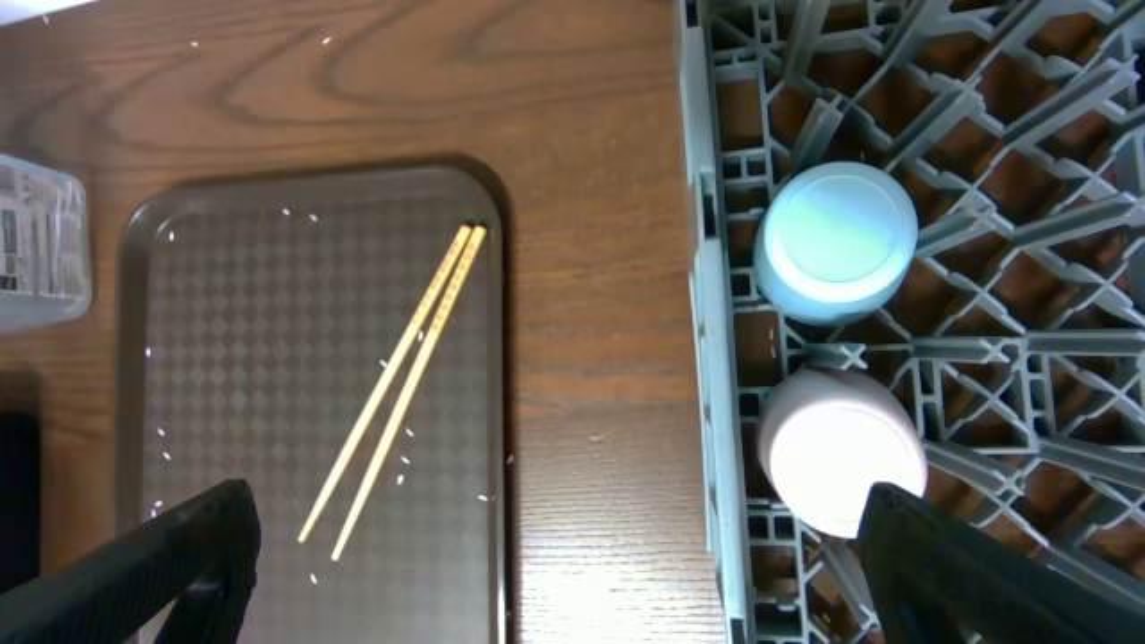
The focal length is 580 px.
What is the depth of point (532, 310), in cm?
36.7
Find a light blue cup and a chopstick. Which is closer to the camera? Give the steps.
Light blue cup: pixel (836, 238), depth ≈ 22.8 cm
Chopstick: pixel (478, 231), depth ≈ 37.2 cm
Comparison: 22.8 < 37.2
Closer to the camera: light blue cup
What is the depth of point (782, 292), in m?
0.260
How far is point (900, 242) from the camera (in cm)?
22.1
